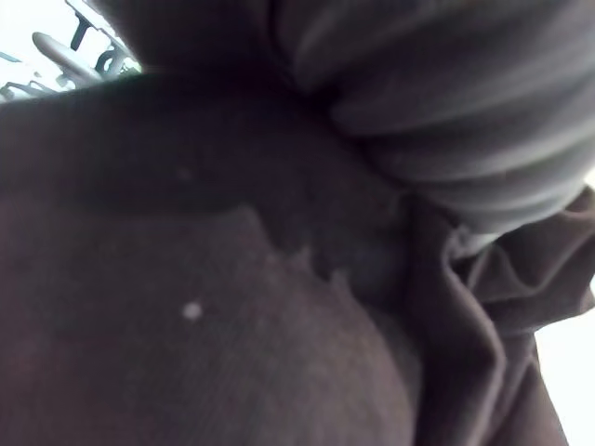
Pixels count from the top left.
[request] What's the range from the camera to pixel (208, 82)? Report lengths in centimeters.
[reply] 6.4 centimeters
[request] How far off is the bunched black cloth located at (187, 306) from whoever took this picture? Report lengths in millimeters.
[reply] 51 millimeters
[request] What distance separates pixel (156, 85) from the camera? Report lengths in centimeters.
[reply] 6.4 centimeters
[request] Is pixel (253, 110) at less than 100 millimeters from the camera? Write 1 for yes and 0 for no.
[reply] 1
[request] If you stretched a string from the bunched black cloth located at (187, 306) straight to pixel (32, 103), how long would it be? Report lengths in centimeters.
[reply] 5.7 centimeters
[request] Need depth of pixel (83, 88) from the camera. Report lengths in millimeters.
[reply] 63 millimeters
